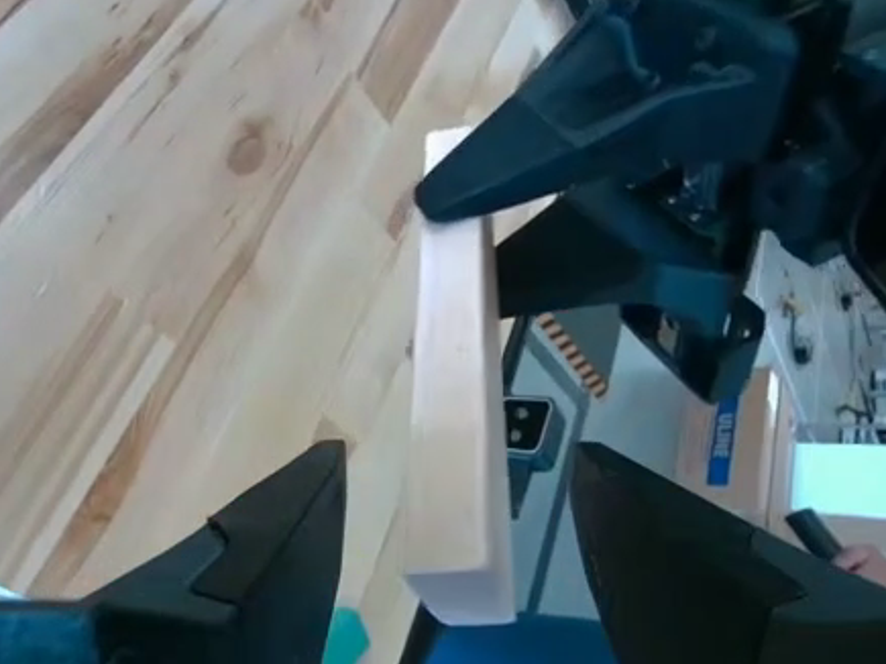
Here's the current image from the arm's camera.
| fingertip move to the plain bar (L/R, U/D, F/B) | left by 0.1 inches, up by 0.2 inches and forward by 0.7 inches |
